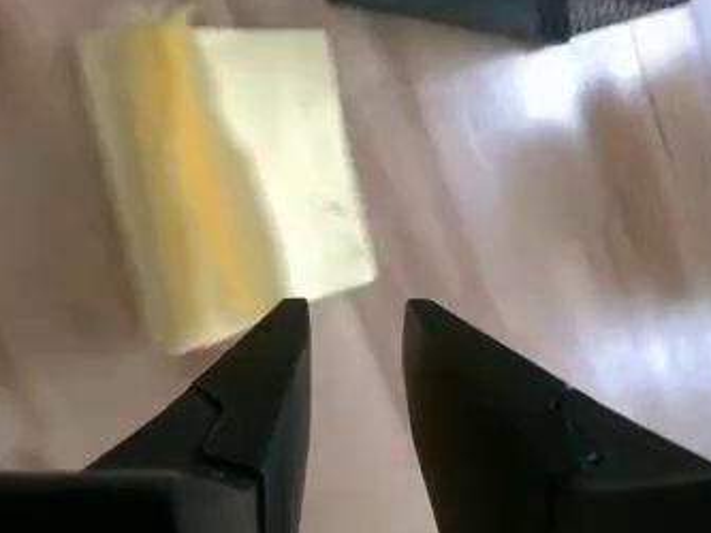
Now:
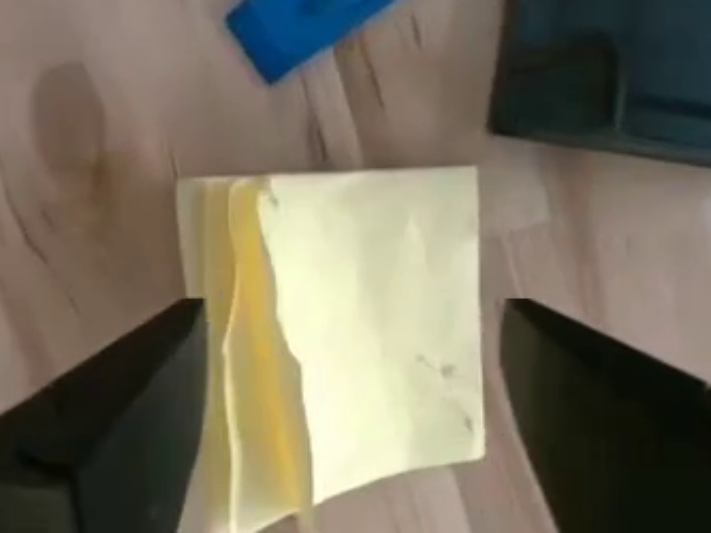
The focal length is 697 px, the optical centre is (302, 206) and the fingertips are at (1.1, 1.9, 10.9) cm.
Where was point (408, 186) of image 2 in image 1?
[275, 42]
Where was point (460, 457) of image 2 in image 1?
[358, 279]
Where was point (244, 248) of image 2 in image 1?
[177, 64]
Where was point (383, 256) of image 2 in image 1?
[267, 103]
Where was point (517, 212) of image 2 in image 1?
[357, 72]
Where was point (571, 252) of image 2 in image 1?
[401, 105]
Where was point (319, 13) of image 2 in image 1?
out of view
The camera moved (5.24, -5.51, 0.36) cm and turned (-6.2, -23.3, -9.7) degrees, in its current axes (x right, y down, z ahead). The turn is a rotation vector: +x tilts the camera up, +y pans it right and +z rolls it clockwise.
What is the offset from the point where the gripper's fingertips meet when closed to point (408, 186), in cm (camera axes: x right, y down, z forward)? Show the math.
Match in image 1: (275, 42)
Lens distortion: small
Corrected for the turn = (275, 42) rotated by (6.2, 23.3, 9.7) degrees = (614, -34)
Disparity in y = -34 - 186 = -220 px
Pixels from centre = -34 - 206 = -240 px
Depth = (focal length × move down - pixels from centre × move ahead) / disparity = (697 × (-5.51) - (-240) × 0.36) / (-220) = (-3840.47 - (-86.4)) / (-220) = -3754.07 / (-220) = 17.1 cm
Right of the camera = (x - centre x) × depth / focal length = (408 - 302) × 17.1 / 697 = 2.6 cm
Down from the camera = (y - centre y) × depth / focal length = (186 - 206) × 17.1 / 697 = -0.5 cm
Offset = (right, down, depth) - fingertips = (2.6, -0.5, 17.1) - (1.1, 1.9, 10.9) = (1.5, -2.4, 6.2) cm
Between the fingers? no
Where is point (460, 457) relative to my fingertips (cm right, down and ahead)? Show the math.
Match in image 1: (358, 279)
Lens distortion: small
Corrected for the turn = (358, 279) rotated by (6.2, 23.3, 9.7) degrees = (659, 242)
Disparity in y = 242 - 457 = -215 px
Pixels from centre = 242 - 206 = 36 px
Depth = (focal length × move down - pixels from centre × move ahead) / disparity = (697 × (-5.51) - 36 × 0.36) / (-215) = (-3840.47 - 12.96) / (-215) = -3853.43 / (-215) = 17.9 cm
Right of the camera = (x - centre x) × depth / focal length = (460 - 302) × 17.9 / 697 = 4.1 cm
Down from the camera = (y - centre y) × depth / focal length = (457 - 206) × 17.9 / 697 = 6.4 cm
Offset = (right, down, depth) - fingertips = (4.1, 6.4, 17.9) - (1.1, 1.9, 10.9) = (3.0, 4.5, 7.0) cm
Between the fingers? no
